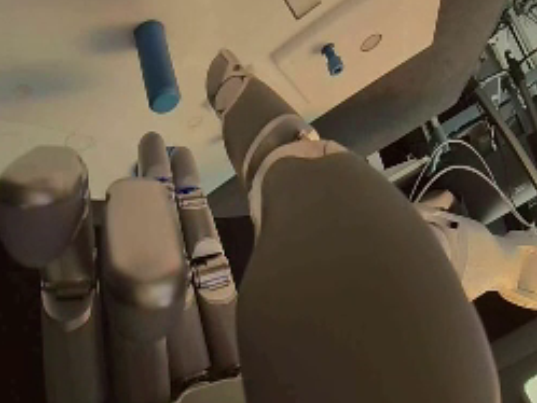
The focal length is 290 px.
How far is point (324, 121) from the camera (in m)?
0.393
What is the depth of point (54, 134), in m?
0.177
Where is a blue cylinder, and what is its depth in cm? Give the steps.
Pixel: (156, 65)
Edges: (146, 23), (167, 111)
Size in the image = sqrt((167 - 146)**2 + (111 - 23)**2) = 90 px
True size ~ 4.2 cm
Depth = focal length * true size / size in the image = 290 * 4.2 / 90 = 13.5 cm
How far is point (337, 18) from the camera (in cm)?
19.6
